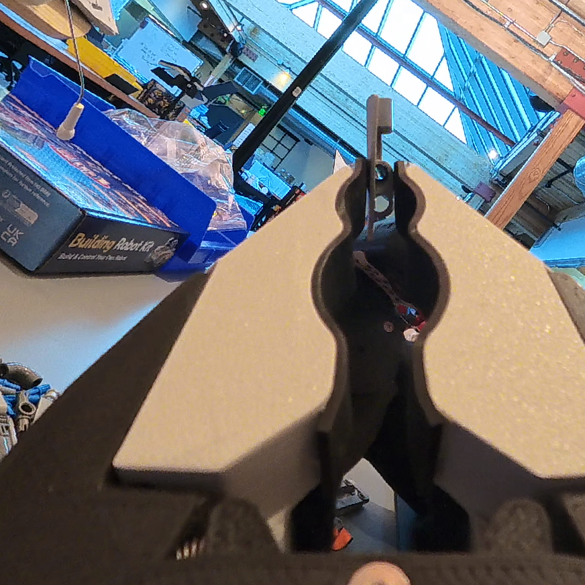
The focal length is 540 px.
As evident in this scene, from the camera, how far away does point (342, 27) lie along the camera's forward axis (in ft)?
5.462

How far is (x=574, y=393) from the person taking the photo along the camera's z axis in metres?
0.070

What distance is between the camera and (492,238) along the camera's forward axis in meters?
0.098

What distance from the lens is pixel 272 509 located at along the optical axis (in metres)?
0.076

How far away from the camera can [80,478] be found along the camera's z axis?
2.82 inches

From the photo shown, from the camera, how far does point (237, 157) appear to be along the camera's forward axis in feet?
5.834

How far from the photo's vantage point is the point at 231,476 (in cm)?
6.9

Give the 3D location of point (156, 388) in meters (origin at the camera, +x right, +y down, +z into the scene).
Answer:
(-0.017, 0.012, 0.080)

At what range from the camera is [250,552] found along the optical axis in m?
0.061

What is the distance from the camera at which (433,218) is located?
10.4cm
